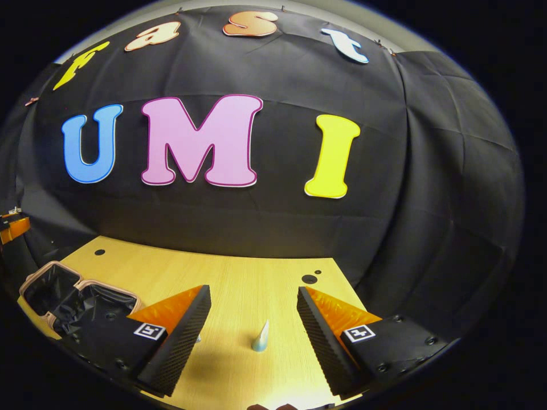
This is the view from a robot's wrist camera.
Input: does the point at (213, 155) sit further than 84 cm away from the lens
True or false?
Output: False
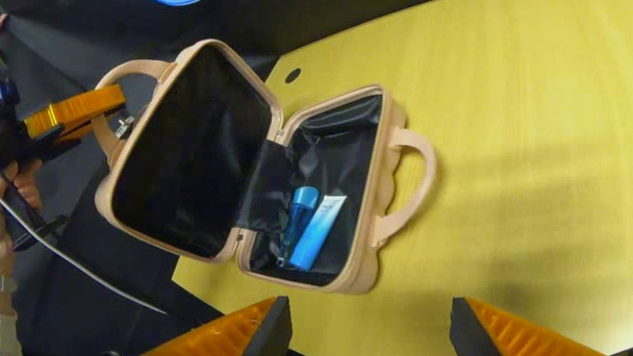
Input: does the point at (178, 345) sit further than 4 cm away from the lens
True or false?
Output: True
